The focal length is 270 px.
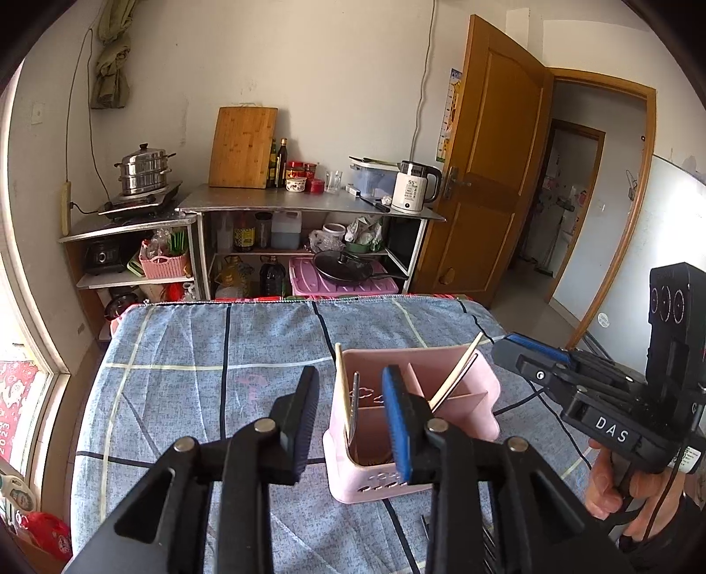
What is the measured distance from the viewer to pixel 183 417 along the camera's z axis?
0.266 metres

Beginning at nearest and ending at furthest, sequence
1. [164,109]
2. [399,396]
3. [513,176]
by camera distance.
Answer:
1. [399,396]
2. [164,109]
3. [513,176]

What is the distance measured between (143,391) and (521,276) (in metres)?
3.525

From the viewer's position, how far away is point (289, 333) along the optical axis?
1.400ft

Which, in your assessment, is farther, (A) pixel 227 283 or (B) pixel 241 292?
(B) pixel 241 292

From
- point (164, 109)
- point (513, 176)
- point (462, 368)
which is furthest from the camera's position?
point (513, 176)

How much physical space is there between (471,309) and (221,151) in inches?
51.18

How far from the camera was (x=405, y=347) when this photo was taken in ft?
1.458

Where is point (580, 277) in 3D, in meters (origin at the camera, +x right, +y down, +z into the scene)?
(2.303, -0.256, 1.972)

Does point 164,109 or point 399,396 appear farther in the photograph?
point 164,109

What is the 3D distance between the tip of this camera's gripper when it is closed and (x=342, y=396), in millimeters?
71

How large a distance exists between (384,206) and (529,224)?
2.567 meters

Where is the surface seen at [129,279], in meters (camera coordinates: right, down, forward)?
(-0.970, -0.107, 0.903)

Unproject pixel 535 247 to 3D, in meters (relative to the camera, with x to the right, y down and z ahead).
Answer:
(2.508, -0.753, 2.968)

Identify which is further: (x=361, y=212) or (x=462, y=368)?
(x=361, y=212)

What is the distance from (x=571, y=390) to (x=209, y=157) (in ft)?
5.066

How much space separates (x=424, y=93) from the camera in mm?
1208

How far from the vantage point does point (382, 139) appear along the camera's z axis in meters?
1.337

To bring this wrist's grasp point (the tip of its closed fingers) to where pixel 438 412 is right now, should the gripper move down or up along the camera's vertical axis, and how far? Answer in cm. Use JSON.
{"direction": "down", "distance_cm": 6.4}

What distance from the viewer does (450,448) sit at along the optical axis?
6.6cm

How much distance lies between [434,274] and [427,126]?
92.7 cm

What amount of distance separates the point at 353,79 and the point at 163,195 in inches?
43.58

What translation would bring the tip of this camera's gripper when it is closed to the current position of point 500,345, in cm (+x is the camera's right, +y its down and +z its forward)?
(9.8, -0.8, 2.4)

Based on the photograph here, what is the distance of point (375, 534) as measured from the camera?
0.647ft

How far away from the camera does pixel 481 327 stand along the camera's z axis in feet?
1.734

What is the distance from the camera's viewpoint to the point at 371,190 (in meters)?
1.291

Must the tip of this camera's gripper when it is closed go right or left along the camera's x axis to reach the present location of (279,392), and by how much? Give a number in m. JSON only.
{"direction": "left", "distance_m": 0.089}
